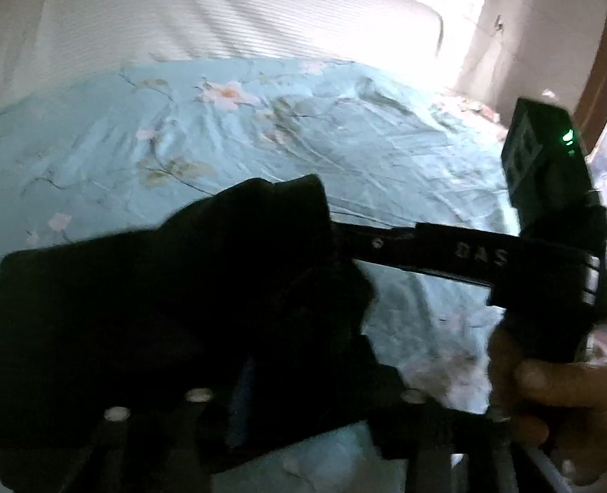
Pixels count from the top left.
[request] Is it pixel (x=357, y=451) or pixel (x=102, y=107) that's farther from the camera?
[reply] pixel (x=102, y=107)
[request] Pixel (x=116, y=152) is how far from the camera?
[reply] 303 millimetres
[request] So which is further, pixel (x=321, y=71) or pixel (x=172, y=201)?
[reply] pixel (x=321, y=71)
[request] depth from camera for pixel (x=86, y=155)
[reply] 289 millimetres
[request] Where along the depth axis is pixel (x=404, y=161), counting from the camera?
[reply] 392 millimetres
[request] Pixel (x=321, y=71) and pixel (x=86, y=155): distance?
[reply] 539 millimetres
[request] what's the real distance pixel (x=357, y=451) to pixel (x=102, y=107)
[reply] 571 millimetres
